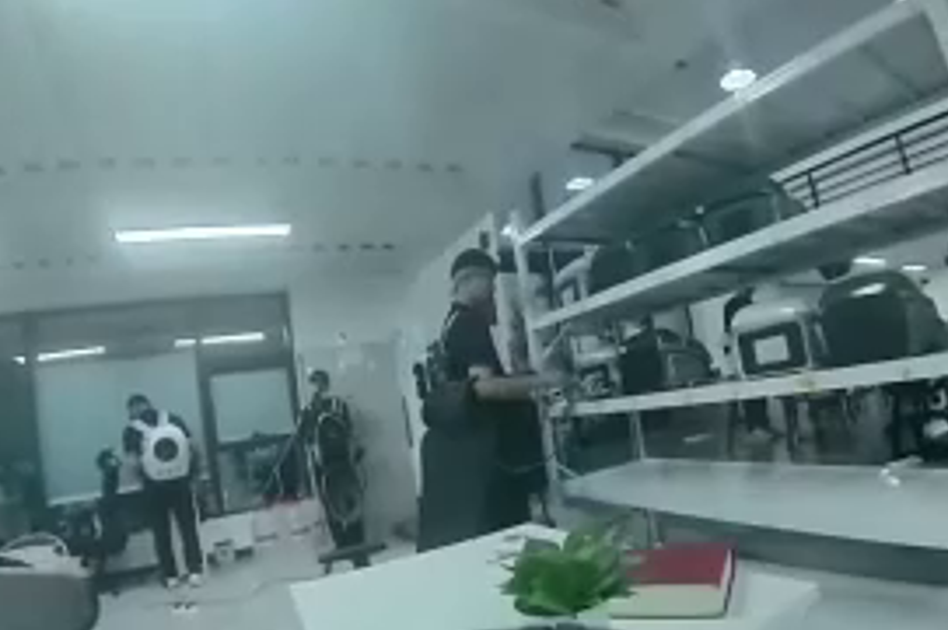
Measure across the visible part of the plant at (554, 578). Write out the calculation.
Physical size ≈ 12.4 cm
Edges: (505, 588), (625, 564)
Apparent size = √((625 - 505)² + (588 - 564)²) = 122 px
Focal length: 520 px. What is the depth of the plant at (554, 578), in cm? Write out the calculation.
Depth = focal length · physical size / apparent size = 520 · 12.4 / 122 = 52.9 cm
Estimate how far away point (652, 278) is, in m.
1.775
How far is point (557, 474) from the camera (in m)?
2.447
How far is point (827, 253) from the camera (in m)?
1.682
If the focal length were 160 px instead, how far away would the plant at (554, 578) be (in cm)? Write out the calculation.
Depth = focal length · physical size / apparent size = 160 · 12.4 / 122 = 16.3 cm
